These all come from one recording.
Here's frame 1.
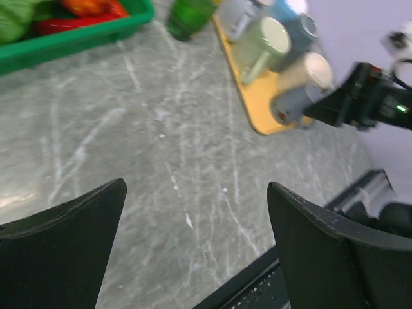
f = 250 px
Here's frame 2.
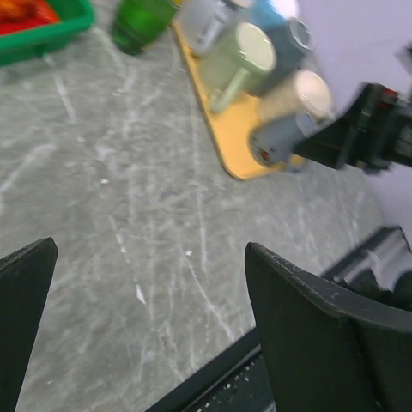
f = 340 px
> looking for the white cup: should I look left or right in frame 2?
right
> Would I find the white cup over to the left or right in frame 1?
right
